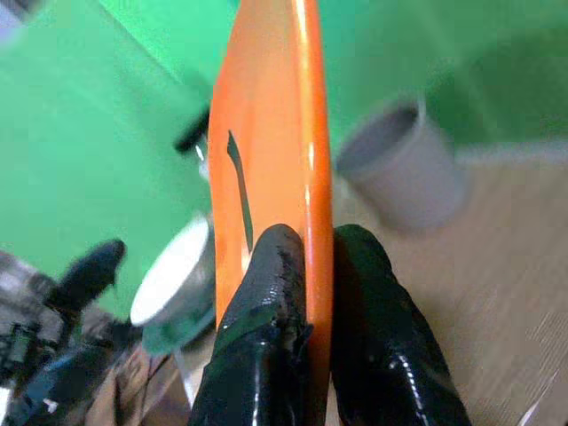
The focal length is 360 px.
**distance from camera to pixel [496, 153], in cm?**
28.7 centimetres.

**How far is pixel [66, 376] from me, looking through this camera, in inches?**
7.5 inches.

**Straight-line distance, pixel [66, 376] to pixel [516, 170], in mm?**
326 millimetres.

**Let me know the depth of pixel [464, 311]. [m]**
0.226 metres.

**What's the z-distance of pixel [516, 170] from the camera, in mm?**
271 millimetres.

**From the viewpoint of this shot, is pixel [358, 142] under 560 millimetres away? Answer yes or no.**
Yes.

